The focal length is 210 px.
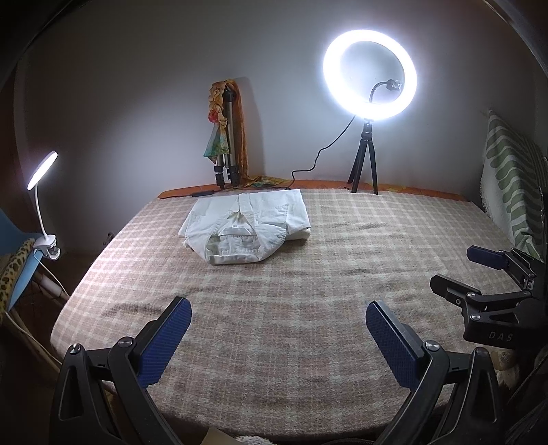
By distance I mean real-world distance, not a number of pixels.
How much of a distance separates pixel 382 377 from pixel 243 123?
64.0cm

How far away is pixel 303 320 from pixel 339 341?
57mm

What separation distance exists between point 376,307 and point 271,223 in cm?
29.5

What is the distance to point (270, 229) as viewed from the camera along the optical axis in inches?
14.41

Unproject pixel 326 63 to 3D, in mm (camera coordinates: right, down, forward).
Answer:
(122, -423, 373)

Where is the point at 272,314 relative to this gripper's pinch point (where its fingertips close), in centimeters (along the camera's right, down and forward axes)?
(-0.5, 6.9, 14.4)

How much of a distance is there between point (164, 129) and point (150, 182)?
220mm

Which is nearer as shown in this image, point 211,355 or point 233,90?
point 211,355

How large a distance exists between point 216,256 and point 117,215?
2.622ft

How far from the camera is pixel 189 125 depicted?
0.56 meters

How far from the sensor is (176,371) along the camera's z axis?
202mm

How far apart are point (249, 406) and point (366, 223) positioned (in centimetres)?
41.0

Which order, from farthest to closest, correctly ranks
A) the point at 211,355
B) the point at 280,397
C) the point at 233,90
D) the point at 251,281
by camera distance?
the point at 233,90 → the point at 251,281 → the point at 211,355 → the point at 280,397

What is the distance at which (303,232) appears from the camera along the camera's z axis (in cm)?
37.7

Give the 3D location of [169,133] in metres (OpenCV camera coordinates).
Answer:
(-0.359, -0.347, 0.579)

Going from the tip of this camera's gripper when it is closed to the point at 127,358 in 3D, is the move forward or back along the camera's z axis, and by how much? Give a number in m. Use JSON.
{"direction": "back", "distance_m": 0.077}

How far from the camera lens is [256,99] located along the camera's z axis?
51.6 cm

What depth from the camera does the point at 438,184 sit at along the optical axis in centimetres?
60.5

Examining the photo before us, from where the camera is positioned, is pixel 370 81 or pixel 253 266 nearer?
pixel 253 266

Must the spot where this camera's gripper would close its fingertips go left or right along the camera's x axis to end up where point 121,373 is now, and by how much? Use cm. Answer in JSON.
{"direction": "left", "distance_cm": 5.3}

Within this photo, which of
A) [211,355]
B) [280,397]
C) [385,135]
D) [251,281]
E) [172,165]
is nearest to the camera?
[280,397]

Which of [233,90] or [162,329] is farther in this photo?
[233,90]

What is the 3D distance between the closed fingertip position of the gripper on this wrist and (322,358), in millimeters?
150

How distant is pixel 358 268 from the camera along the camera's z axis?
1.094ft

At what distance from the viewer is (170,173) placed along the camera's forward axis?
66.6cm

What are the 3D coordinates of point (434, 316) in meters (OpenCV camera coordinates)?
(0.237, 0.119, 0.235)

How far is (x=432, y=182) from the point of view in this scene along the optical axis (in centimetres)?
60.7
